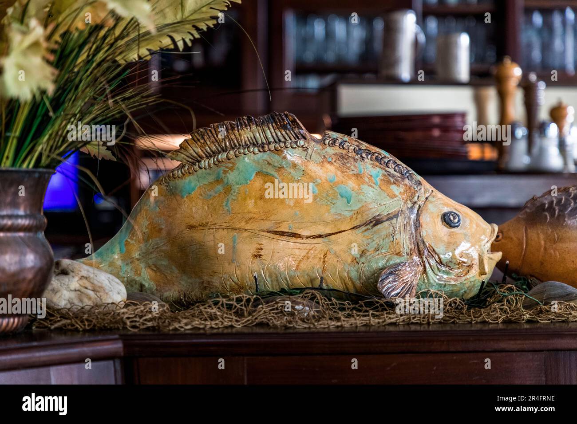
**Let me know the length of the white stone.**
close to 0.11 m

